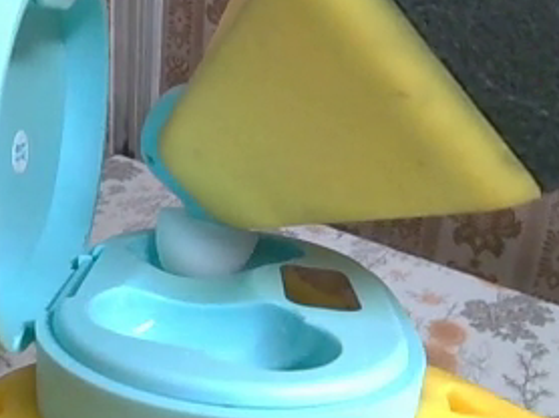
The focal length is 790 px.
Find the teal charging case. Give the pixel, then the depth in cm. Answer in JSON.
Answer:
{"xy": [226, 416], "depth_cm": 6.4}

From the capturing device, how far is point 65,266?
93 mm

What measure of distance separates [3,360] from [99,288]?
0.495 metres

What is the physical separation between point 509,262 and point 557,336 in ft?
0.418

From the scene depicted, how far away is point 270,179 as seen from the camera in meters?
0.088

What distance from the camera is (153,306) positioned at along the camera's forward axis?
0.278ft

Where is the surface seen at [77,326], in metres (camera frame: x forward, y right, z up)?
(0.074, -0.019, -0.011)

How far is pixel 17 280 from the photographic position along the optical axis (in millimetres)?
80

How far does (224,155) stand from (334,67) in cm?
2.0

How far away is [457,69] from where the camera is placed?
7.2 cm

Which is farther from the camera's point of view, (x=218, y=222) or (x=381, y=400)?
(x=218, y=222)

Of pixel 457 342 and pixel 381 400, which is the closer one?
pixel 381 400

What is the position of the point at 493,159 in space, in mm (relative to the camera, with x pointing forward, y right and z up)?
(75, 20, 5)

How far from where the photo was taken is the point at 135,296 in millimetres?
85

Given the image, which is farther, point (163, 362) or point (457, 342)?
point (457, 342)

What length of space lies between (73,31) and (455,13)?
5.0 cm

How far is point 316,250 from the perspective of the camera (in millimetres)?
102

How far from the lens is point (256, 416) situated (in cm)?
6.5
